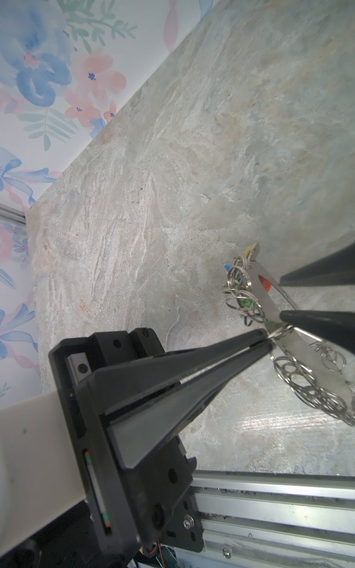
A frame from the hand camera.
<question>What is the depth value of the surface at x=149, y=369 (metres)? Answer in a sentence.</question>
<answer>The estimated depth of the surface at x=149, y=369 from the camera is 0.096 meters.</answer>
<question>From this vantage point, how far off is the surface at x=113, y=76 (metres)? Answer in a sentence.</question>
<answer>Looking through the camera, the surface at x=113, y=76 is about 0.416 meters away.</answer>
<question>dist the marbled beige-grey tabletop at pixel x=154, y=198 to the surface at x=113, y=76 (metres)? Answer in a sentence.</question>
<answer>As the crow flies, the marbled beige-grey tabletop at pixel x=154, y=198 to the surface at x=113, y=76 is 0.296 meters.</answer>
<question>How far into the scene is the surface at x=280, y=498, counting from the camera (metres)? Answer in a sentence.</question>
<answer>The distance from the camera to the surface at x=280, y=498 is 0.233 meters.</answer>
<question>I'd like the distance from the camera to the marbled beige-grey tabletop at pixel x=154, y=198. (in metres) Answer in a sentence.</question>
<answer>The z-distance from the camera to the marbled beige-grey tabletop at pixel x=154, y=198 is 0.368 meters.</answer>
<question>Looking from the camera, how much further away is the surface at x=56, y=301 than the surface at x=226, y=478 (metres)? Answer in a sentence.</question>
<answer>Along the optical axis, the surface at x=56, y=301 lies beyond the surface at x=226, y=478 by 0.239 meters.</answer>
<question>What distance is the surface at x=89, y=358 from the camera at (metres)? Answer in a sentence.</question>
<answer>Looking through the camera, the surface at x=89, y=358 is about 0.133 meters away.</answer>
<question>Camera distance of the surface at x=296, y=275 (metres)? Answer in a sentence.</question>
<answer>The picture puts the surface at x=296, y=275 at a depth of 0.081 meters.</answer>
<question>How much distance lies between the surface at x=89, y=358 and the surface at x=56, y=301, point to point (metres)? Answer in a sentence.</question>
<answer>In the real scene, the surface at x=89, y=358 and the surface at x=56, y=301 are separated by 0.437 meters, point to point.</answer>
